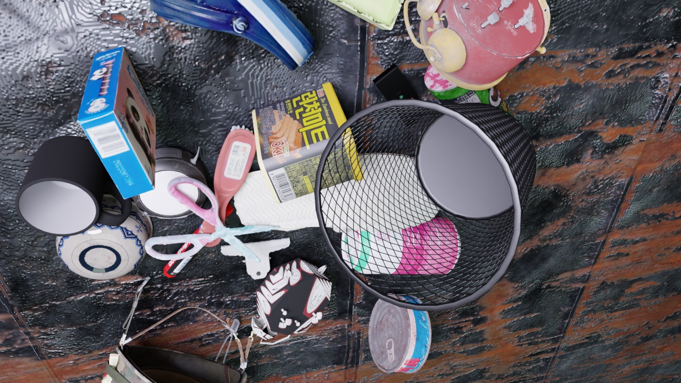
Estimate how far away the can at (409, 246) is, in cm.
73.4
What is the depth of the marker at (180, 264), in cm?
67.8
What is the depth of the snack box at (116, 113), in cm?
48.0
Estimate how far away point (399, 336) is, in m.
0.812
